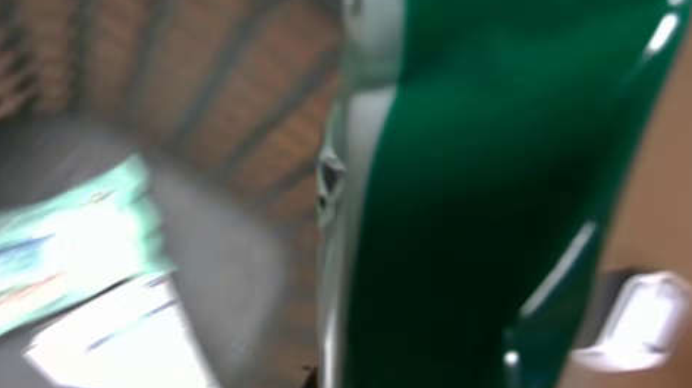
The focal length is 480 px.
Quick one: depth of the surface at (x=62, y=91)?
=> approximately 310 millimeters
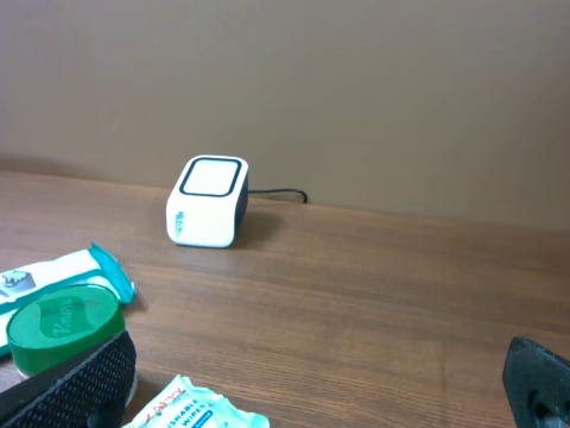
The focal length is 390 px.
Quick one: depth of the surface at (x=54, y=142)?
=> approximately 727 millimeters
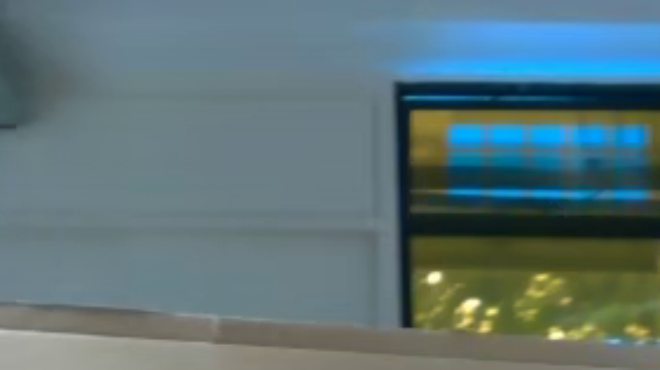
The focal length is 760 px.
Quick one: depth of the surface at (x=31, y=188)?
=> approximately 2370 millimeters
